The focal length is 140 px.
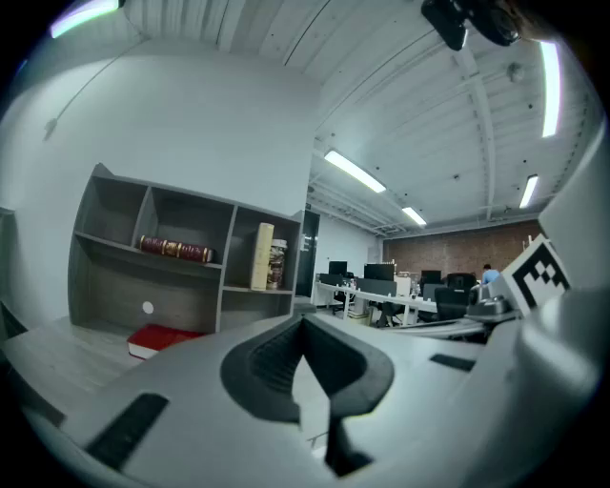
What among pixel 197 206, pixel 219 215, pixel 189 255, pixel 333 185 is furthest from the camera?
pixel 333 185

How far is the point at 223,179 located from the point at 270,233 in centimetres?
35.3

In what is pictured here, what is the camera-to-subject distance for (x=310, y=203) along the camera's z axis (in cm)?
341.9

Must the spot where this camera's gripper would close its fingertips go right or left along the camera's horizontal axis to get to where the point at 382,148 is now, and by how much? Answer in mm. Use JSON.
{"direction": "right", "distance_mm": 1147}

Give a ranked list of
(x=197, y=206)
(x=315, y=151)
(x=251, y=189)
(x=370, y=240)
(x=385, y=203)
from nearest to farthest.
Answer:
(x=197, y=206) → (x=251, y=189) → (x=315, y=151) → (x=385, y=203) → (x=370, y=240)

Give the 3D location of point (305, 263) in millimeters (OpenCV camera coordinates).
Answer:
(25, 506, 3669)

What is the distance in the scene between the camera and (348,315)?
261.0cm

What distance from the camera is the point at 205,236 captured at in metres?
0.496

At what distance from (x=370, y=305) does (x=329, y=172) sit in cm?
281.4

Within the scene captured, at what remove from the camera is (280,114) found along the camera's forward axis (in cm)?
72.6

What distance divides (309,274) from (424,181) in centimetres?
334.5

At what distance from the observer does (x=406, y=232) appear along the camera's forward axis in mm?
4635

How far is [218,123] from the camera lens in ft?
1.758

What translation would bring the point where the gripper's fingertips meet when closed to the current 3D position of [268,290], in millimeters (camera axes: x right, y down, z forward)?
(-131, 104, 359)

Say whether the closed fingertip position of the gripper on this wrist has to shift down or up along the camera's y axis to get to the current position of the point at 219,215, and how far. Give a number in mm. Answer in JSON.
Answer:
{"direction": "up", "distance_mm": 167}

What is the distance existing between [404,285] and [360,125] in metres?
2.351

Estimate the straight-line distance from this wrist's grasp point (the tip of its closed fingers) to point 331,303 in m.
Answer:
3.964

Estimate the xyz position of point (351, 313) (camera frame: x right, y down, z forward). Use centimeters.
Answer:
(92.9, 137.9, 262.7)

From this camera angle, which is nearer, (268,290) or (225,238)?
(268,290)

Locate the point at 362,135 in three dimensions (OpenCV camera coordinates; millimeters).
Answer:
(791, -1474, 1608)

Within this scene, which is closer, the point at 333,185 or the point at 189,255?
the point at 189,255

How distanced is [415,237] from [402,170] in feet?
11.035

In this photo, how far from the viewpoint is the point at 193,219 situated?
18.75 inches

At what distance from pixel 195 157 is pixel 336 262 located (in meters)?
3.179

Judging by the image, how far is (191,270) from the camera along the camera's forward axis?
1.478 feet

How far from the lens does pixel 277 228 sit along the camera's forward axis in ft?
2.084

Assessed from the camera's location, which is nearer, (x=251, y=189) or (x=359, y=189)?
(x=251, y=189)
